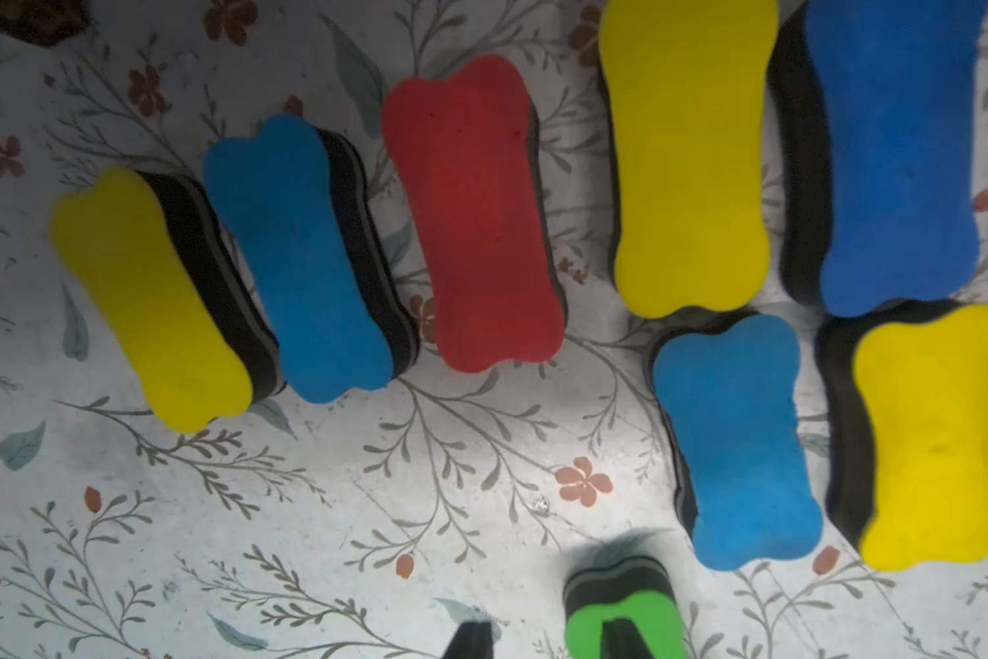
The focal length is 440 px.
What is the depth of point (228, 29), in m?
0.124
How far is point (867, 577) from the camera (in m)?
0.151
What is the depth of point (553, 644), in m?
0.174
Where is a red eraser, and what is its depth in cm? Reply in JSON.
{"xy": [459, 126], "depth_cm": 10.6}
